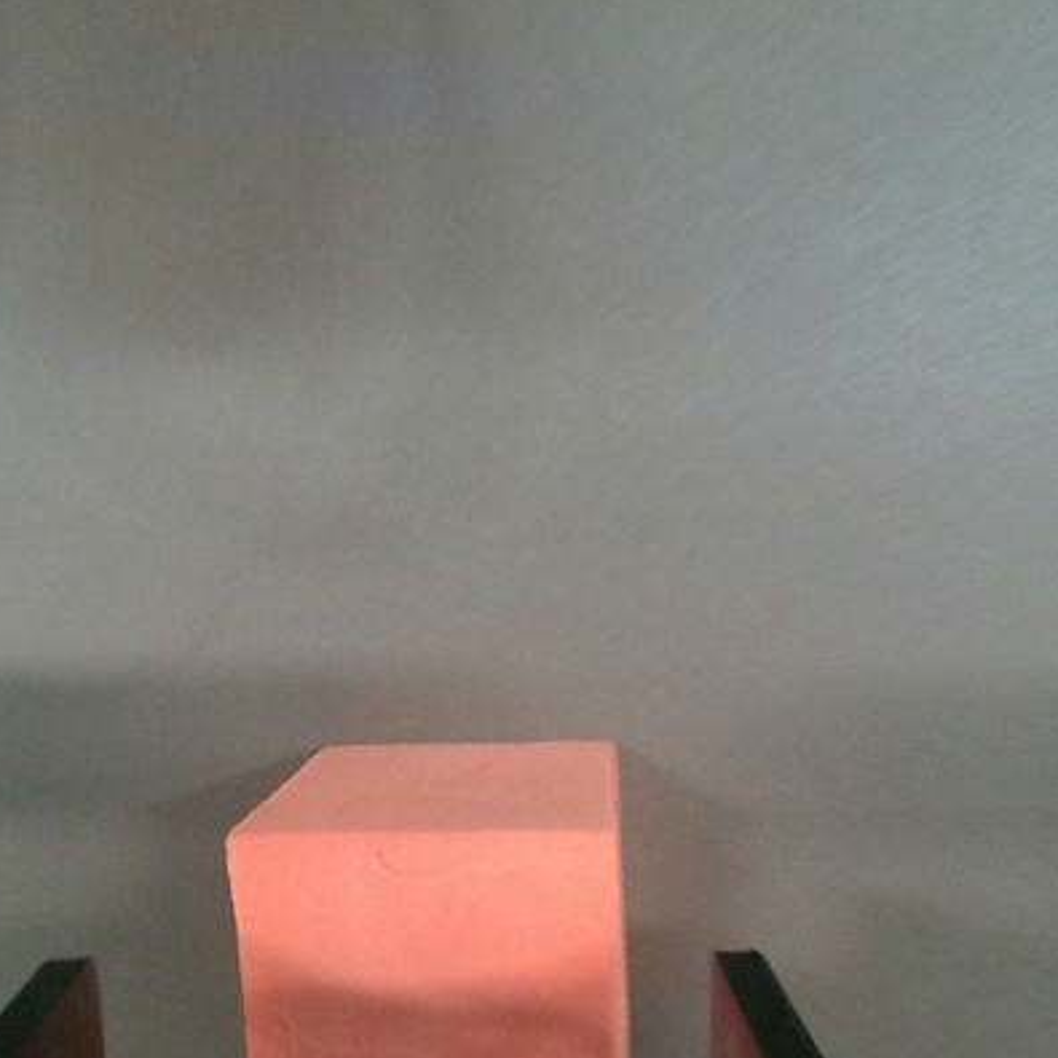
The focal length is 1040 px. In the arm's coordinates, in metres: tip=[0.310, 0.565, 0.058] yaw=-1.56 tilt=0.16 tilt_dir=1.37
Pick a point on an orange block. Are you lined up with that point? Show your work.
Orange block: pixel (427, 893)
Spot straight below the gripper: (410, 968)
Gap right in the picture ≈ 0.003 m
Gap up in the picture ≈ 0.013 m
Picture right, in the arm's axes = (cos(yaw), sin(yaw)) = (cos(-1.56), sin(-1.56)) = (0.011, -1.000)
Picture up, in the arm's axes = (-sin(yaw), cos(yaw)) = (1.000, 0.011)
Move = gap right × picture right + gap up × picture up = 0.003 × (0.011, -1.000) + 0.013 × (1.000, 0.011) = (0.013, -0.003) m
Target = tip + move = (0.310, 0.565) + (0.013, -0.003) = (0.323, 0.562) m
Length of the move = √(0.013² + (-0.003)²) = 0.013 m
Lined up (within 0.02 m)? 0.013 < 0.02, so yes
